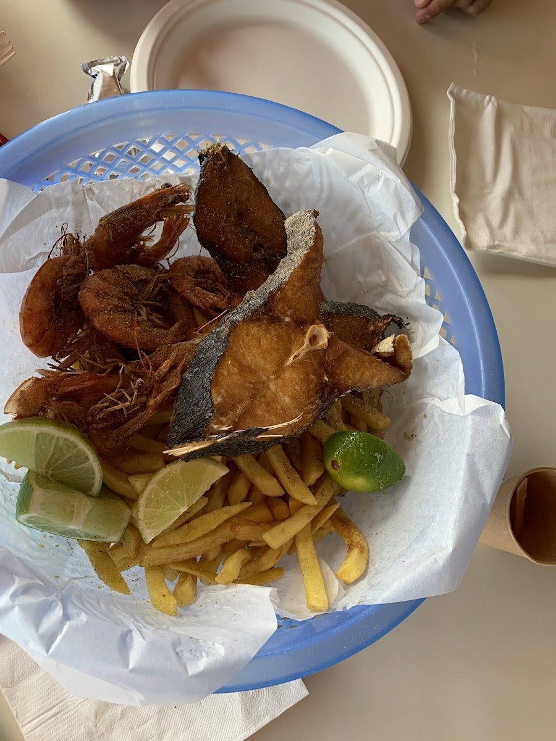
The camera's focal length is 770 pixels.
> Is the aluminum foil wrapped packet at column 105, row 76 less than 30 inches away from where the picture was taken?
yep
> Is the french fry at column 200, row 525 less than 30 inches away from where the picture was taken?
yep
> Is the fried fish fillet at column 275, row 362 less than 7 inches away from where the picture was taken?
nope
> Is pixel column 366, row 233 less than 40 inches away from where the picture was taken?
yep
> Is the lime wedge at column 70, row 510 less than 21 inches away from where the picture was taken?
yep
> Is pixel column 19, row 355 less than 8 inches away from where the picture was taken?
nope
